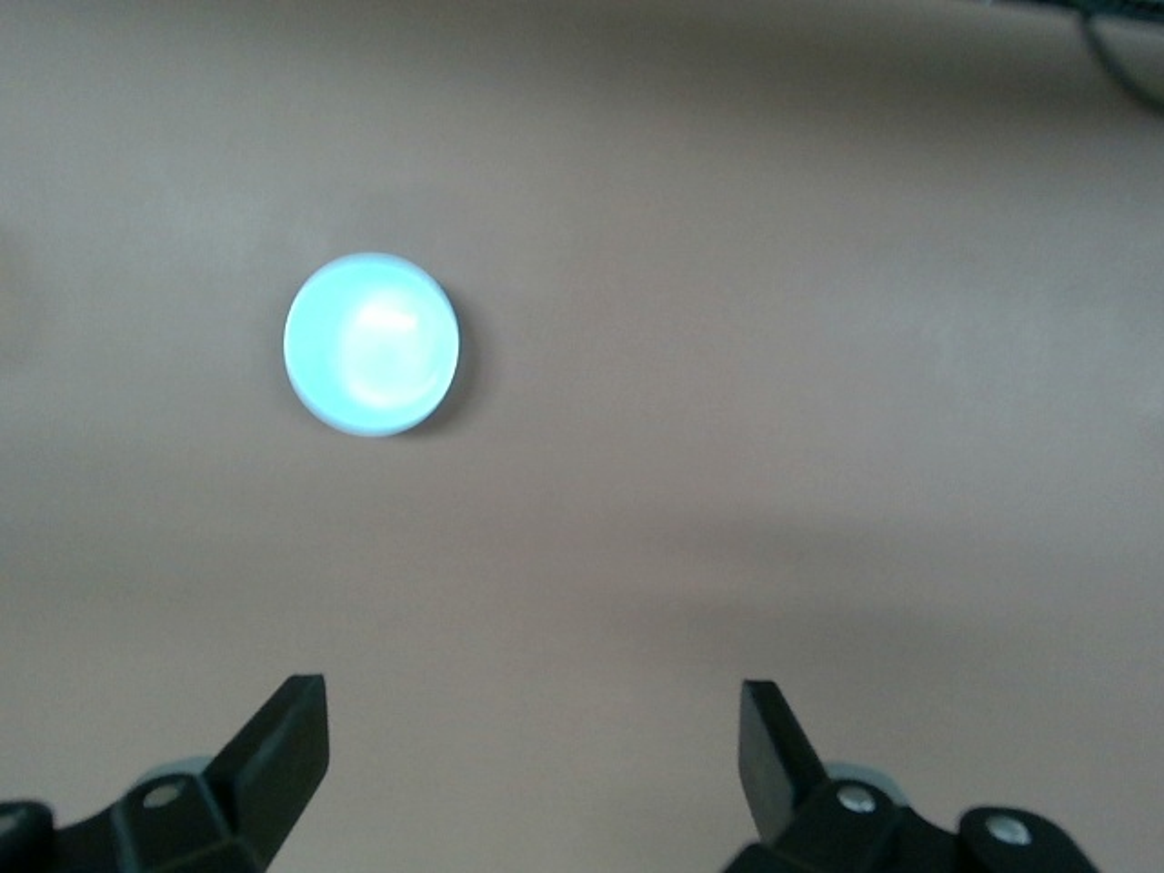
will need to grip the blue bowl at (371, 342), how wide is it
125 mm

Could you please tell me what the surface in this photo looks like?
A plain, greyish-beige surface

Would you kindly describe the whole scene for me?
A round, light blue object that looks like a small bowl or dish sits on a plain greyish-beige surface, left of centre. Two black gripper fingers reach in from the bottom corners, with nothing between them. Part of a dark object and what looks like a cable can be seen in the top right corner.

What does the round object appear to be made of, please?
It appears to be made of smooth, shiny plastic, though glazed ceramic is also possible.

